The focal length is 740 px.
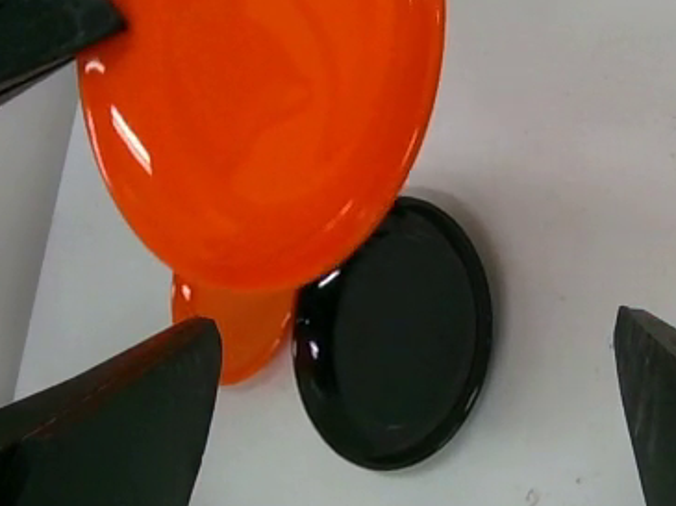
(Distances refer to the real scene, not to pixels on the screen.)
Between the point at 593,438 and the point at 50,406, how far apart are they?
0.274 m

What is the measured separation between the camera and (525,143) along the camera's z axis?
0.373 meters

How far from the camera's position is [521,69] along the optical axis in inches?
15.04

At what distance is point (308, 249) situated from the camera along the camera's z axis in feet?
0.667

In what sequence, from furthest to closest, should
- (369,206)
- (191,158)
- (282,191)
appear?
(191,158)
(282,191)
(369,206)

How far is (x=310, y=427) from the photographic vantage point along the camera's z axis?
1.519ft

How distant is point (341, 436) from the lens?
1.385 feet

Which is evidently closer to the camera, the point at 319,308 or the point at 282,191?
the point at 282,191

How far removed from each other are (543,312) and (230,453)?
265 millimetres

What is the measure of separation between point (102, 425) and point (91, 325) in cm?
63.1

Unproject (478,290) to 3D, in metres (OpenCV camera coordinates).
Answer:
(0.071, 0.019, 0.363)

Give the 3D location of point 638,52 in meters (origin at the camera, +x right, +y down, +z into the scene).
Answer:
(0.143, -0.096, 0.331)

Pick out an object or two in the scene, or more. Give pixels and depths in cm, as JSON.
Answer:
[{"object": "held plate", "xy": [263, 28], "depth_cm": 21.5}]

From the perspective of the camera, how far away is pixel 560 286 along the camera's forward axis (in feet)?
1.131

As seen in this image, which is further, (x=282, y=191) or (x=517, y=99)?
(x=517, y=99)

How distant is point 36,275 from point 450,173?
1.947 feet

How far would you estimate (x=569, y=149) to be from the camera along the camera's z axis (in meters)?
0.352

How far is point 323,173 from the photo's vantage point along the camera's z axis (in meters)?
0.201
